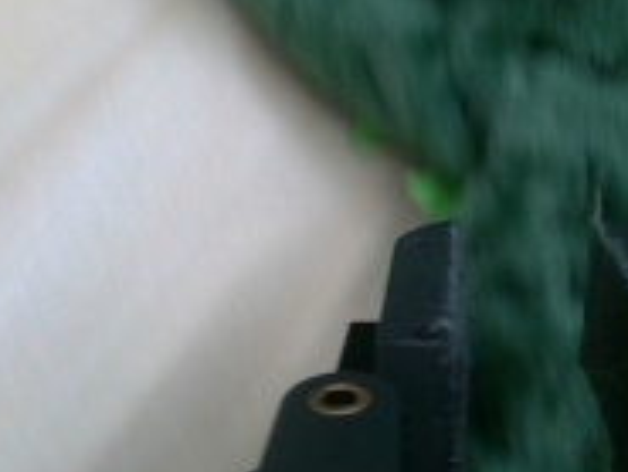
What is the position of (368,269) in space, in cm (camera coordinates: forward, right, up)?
(15.9, 1.2, -0.7)

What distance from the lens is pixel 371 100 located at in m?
0.165

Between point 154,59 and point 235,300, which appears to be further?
point 154,59

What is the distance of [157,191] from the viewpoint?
162 mm

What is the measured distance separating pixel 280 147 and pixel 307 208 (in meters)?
0.016

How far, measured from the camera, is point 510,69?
0.518 ft

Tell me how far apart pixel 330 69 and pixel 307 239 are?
39 mm

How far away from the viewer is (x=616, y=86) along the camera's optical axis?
15.6cm

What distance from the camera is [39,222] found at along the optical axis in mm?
156

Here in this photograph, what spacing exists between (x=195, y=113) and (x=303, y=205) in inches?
1.24

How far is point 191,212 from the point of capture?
0.528 feet

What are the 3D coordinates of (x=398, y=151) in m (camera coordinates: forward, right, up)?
(0.172, 0.020, 0.020)

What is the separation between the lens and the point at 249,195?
6.44 inches

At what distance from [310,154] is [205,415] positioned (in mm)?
61

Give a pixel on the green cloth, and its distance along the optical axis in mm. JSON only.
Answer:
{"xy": [541, 18], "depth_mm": 164}

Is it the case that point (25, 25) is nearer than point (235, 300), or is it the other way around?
point (235, 300)

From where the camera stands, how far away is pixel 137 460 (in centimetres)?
14.0
